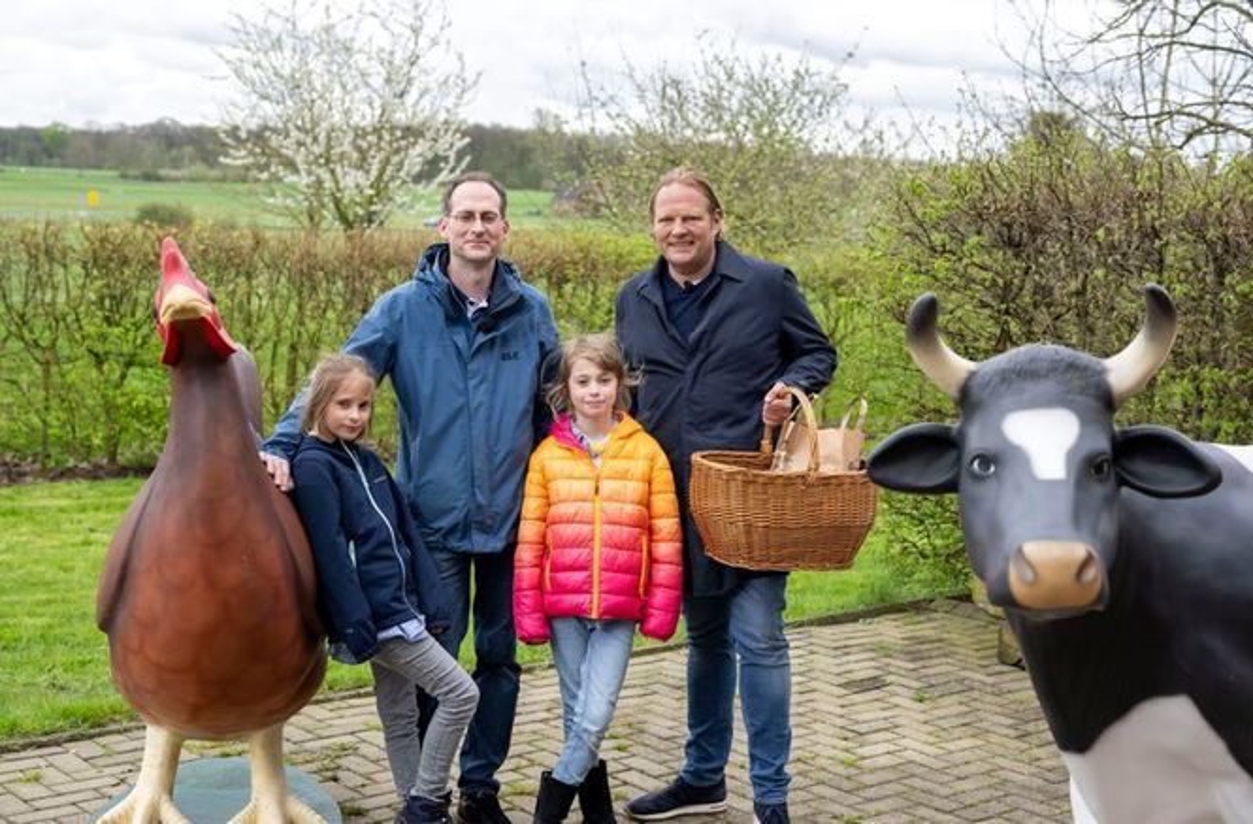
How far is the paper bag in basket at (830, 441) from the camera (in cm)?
474.6
